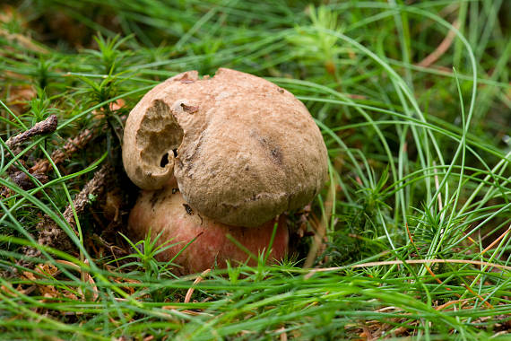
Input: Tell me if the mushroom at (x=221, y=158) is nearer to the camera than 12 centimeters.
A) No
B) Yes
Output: A
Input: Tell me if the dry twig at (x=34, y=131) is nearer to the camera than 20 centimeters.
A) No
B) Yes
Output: A
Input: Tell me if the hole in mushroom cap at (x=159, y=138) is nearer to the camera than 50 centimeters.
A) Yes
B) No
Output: A
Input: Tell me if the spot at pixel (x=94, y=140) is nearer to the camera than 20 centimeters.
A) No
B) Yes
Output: A
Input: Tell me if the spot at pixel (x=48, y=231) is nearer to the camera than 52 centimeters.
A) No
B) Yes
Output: B
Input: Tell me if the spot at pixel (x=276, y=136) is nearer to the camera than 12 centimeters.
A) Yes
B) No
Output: B
